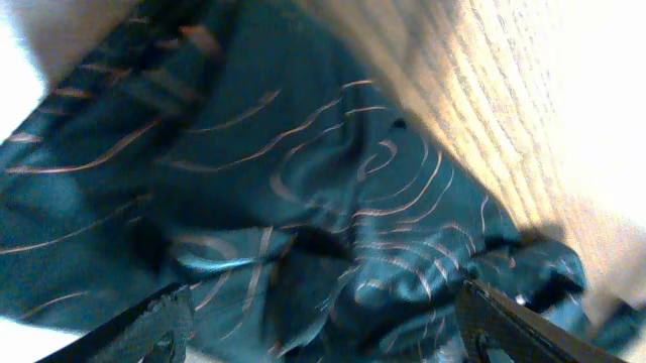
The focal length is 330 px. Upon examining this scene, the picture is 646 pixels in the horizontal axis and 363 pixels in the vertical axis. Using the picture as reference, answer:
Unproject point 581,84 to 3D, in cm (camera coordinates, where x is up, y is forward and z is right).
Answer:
(6.1, 20.2, 16.0)

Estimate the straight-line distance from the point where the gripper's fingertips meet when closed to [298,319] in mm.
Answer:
65

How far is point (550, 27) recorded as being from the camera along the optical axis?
16.6 cm

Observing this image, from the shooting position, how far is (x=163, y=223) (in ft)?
0.374

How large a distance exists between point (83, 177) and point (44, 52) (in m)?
0.035

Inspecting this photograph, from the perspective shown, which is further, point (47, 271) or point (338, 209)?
point (338, 209)

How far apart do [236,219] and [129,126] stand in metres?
0.048

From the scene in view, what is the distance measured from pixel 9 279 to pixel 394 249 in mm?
151

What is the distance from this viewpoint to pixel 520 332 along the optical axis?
67 mm

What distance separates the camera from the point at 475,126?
17.4 centimetres

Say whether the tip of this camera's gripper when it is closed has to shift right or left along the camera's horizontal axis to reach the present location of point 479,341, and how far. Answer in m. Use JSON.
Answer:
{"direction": "right", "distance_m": 0.041}

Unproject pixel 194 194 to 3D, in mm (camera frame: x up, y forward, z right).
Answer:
(-4, 115, -46)

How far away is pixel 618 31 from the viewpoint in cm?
19.4

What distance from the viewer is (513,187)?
21.9 cm

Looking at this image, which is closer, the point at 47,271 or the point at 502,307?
the point at 502,307

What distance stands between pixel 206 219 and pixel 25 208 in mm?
51

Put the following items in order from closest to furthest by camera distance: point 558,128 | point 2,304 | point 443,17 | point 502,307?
point 502,307 → point 2,304 → point 443,17 → point 558,128

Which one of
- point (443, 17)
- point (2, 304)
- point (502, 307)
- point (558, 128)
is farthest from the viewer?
point (558, 128)

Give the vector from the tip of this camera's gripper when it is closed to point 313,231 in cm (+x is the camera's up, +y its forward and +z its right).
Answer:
(1.2, 4.9, -0.4)

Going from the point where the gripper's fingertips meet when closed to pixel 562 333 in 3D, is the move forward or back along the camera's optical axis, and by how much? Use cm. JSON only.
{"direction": "back", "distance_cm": 3.2}

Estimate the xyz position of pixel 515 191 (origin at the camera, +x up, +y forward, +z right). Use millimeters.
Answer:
(-6, 221, 129)

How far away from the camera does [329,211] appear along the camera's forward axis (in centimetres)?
13.9

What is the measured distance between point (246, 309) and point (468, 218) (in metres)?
0.133

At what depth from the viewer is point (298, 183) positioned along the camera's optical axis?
127 millimetres

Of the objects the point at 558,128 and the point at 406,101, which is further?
the point at 558,128

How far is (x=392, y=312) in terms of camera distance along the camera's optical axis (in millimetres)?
200

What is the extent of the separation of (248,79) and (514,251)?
0.736ft
